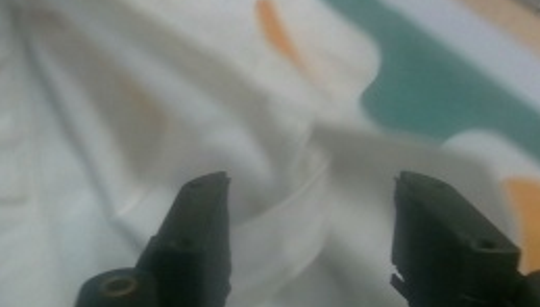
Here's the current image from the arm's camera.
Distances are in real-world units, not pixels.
### Say how far the spot at (465, 209) is from the spot at (513, 266).
1.6 centimetres

### Say how far the spot at (420, 63) is from the spot at (78, 90).
[a] 31.6 centimetres
[b] 20.5 centimetres
b

### Say how far the spot at (184, 293) is from the spot at (491, 161).
[a] 23.7 centimetres
[b] 16.9 centimetres
a

